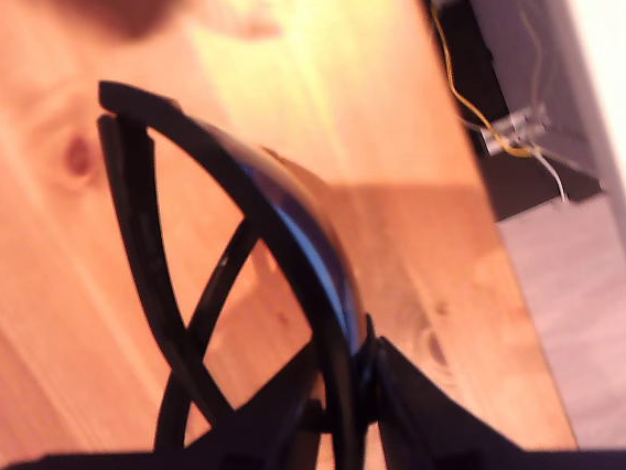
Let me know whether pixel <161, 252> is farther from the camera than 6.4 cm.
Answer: yes
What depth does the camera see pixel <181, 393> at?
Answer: 13.2 cm
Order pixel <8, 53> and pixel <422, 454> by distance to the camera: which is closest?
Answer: pixel <422, 454>
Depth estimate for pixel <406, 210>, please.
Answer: 21.3 cm
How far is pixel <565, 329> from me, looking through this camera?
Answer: 105.4 cm
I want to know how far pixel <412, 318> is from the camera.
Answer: 22.7 cm
